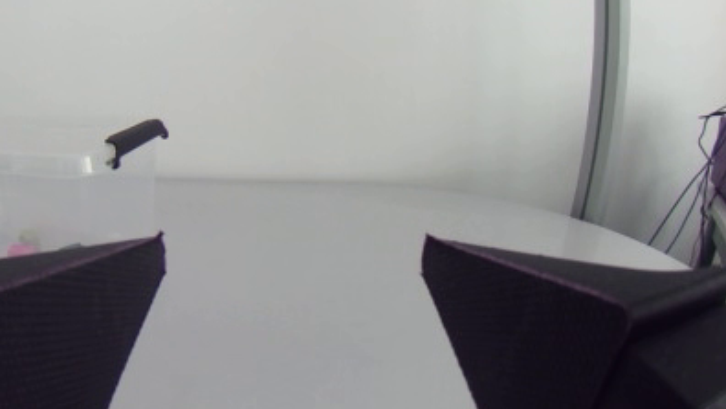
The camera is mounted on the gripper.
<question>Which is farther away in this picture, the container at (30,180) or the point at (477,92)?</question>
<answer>The point at (477,92)</answer>
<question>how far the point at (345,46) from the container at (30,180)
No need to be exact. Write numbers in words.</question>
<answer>Sixty-one centimetres</answer>
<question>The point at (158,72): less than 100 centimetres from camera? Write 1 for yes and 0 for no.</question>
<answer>1</answer>
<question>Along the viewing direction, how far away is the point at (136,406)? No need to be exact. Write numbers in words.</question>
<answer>Twenty-six centimetres</answer>
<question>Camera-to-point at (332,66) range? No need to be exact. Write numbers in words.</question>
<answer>Seventy-five centimetres</answer>
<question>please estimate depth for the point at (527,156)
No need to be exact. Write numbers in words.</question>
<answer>Eighty-nine centimetres</answer>
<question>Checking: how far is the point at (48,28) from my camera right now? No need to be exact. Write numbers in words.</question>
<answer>Sixty centimetres</answer>
